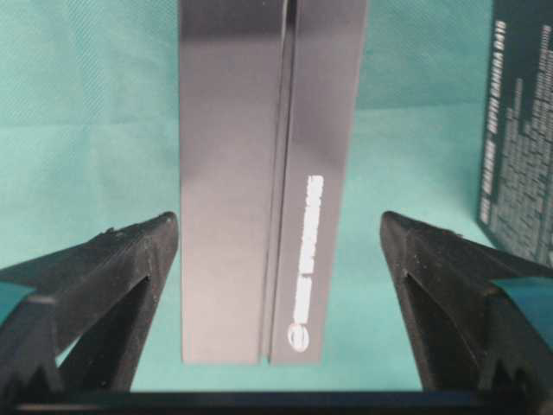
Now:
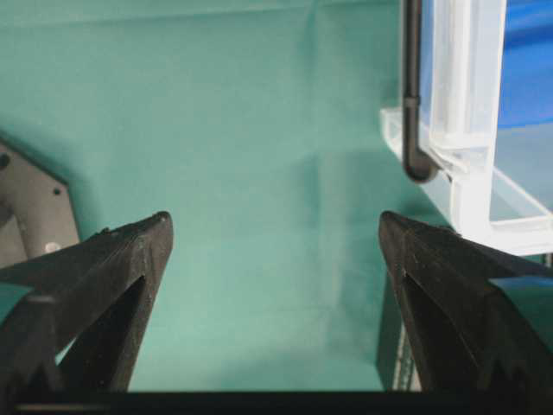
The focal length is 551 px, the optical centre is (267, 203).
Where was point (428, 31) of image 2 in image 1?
out of view
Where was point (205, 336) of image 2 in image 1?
out of view
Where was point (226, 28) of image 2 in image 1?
out of view
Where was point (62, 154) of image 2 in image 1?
out of view
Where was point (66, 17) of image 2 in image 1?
out of view
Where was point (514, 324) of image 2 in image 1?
on the gripper
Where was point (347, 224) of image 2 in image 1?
out of view
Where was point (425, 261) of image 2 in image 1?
on the gripper
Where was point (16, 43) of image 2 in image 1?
out of view
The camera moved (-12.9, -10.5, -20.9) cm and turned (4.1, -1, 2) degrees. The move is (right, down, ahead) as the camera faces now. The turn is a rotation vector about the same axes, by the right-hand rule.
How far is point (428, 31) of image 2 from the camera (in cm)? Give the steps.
Same point in image 1: out of view, so can't triangulate
Depth ~ 29.4 cm
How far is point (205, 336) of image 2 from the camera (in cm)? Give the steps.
Same point in image 1: out of view, so can't triangulate
Depth ~ 47.1 cm
